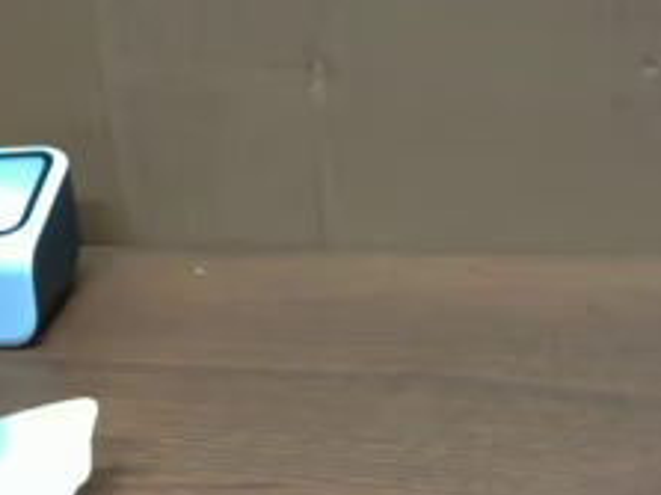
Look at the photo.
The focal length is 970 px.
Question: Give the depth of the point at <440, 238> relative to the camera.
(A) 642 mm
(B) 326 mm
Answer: (A) 642 mm

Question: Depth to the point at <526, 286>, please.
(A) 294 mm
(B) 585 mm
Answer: (B) 585 mm

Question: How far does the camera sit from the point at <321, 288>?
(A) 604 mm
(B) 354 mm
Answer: (A) 604 mm

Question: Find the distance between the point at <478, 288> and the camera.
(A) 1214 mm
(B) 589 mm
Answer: (B) 589 mm

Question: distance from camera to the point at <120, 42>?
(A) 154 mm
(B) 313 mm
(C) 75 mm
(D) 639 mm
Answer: (D) 639 mm

